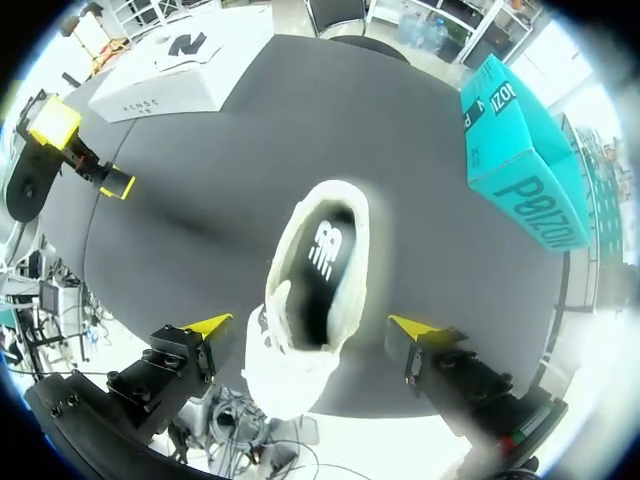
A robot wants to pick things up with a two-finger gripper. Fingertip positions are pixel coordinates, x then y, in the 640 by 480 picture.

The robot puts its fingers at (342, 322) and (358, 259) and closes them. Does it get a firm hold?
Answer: No

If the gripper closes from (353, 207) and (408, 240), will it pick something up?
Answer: No

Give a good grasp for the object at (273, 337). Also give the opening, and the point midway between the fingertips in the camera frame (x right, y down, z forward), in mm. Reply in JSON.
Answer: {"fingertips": [[259, 298], [348, 340]], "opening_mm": 90, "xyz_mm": [-8, 70, 179]}

